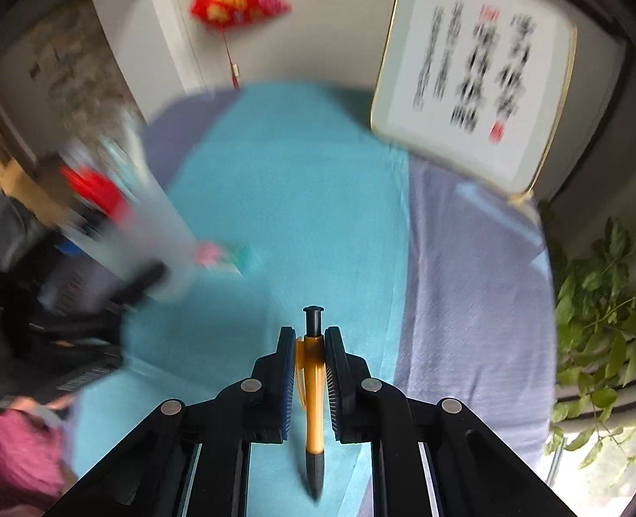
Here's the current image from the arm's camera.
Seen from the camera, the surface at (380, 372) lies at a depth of 16 centimetres.
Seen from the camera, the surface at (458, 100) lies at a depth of 20 centimetres.
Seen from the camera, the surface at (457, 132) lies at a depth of 22 centimetres.
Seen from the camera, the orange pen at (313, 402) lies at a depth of 11 centimetres.
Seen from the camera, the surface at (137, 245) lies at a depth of 14 centimetres.
